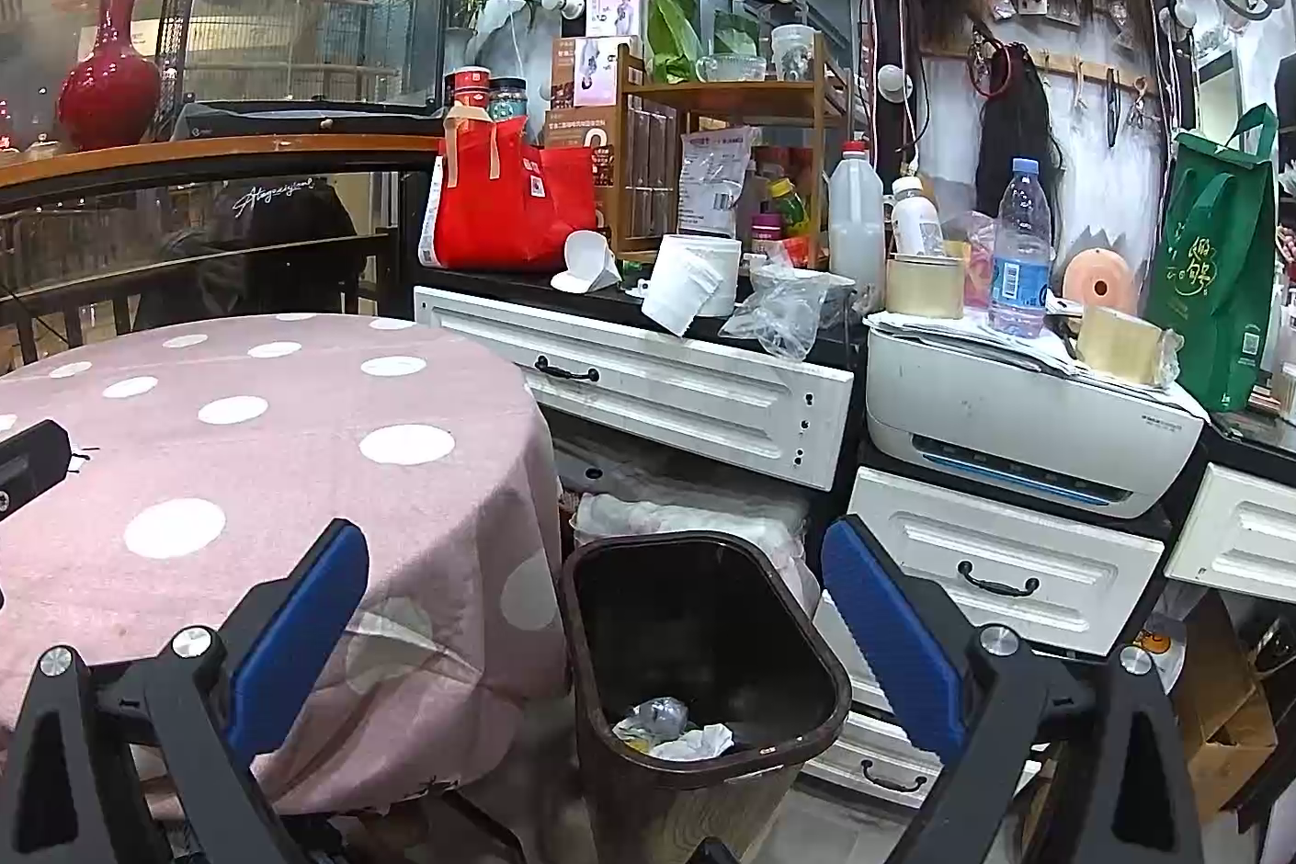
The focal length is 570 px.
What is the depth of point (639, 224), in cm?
109.6
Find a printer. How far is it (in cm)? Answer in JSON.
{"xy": [1028, 414], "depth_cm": 44.0}
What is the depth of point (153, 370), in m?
0.522
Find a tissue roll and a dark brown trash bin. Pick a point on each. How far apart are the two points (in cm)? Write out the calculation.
Tissue roll: at (693, 281), depth ≈ 67.3 cm
Dark brown trash bin: at (702, 676), depth ≈ 61.5 cm
Difference across the image ≈ 48.5 cm
Depth difference = 67.3 - 61.5 = 5.8 cm
Straight-line distance = √(difference across the image² + depth difference²) = √(48.5² + 5.8²) = 48.8 cm
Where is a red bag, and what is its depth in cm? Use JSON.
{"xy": [505, 203], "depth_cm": 89.9}
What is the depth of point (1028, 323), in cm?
47.8
